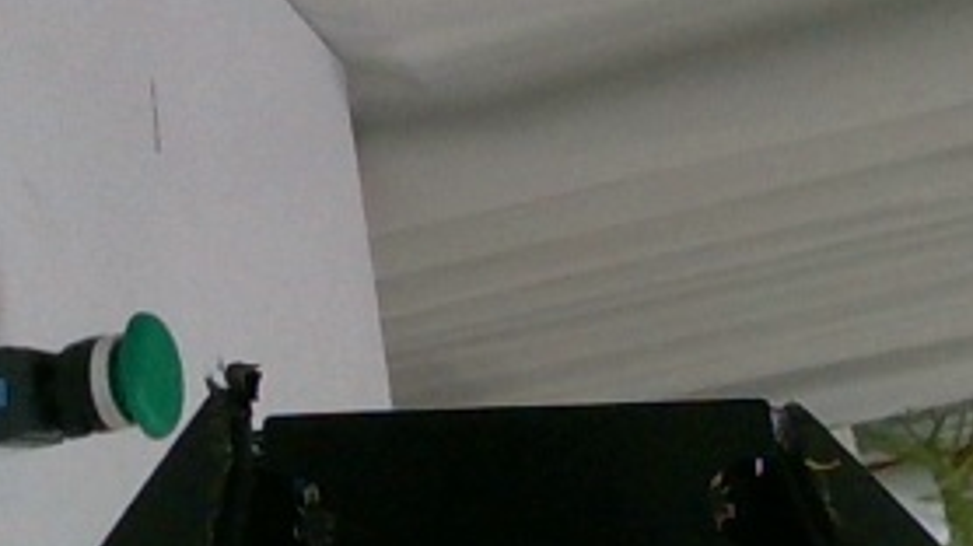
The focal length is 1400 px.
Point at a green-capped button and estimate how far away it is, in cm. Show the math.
Pixel: (148, 372)
Edges: (148, 316), (148, 435)
Size in pixels = 435 − 316 = 119 px
Actual size ≈ 3.6 cm
Distance from the camera = focal length × actual size / size in pixels = 1400 × 3.6 / 119 = 42.4 cm
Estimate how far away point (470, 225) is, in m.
1.191
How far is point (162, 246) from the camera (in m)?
0.640
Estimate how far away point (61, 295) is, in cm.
53.2
